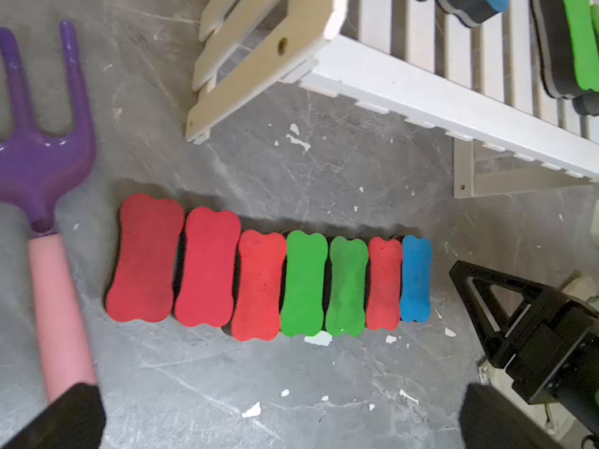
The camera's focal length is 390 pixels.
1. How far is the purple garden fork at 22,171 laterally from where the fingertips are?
Around 143 mm left.
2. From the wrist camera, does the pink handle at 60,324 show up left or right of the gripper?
That's left.
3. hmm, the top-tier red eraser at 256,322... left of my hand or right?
Left, that's it.
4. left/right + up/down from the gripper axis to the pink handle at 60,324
In the tool frame, pointing the fingers straight at the pink handle at 60,324 calls for a shift of 117 mm left and 69 mm down.
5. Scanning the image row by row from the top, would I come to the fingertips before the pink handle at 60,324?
No.
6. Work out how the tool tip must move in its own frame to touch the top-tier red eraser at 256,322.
It's 13 mm left, 106 mm down and 133 mm forward in the gripper's frame.
